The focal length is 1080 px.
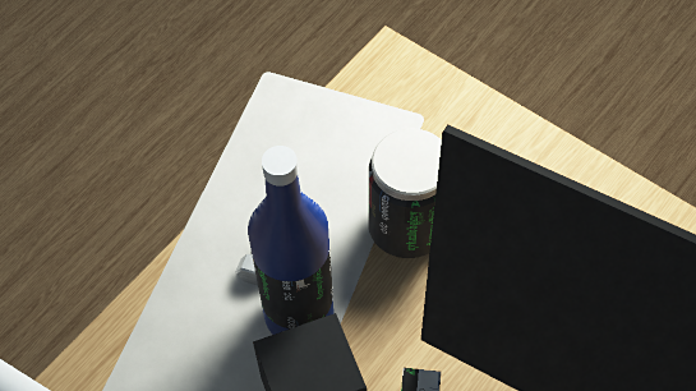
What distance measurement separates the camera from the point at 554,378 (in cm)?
96.5

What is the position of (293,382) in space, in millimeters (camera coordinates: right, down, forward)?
(-52, 179, 1021)

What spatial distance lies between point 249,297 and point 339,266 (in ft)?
0.344

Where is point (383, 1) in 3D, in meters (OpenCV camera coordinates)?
(0.074, -0.405, 2.276)

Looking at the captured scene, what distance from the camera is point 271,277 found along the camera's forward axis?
3.348 ft

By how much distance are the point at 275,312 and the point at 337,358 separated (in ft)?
0.303

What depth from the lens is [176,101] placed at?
7.059 feet

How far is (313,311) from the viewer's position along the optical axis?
1086 millimetres

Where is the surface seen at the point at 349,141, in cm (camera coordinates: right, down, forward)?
(0.1, -6.4, 128.1)

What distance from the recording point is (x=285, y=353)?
103.7 cm

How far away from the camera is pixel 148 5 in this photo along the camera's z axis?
228.5cm

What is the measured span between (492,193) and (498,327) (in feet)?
0.665

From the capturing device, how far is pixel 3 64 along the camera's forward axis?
87.03 inches

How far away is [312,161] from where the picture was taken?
4.157 feet

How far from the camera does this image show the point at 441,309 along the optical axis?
3.207 ft
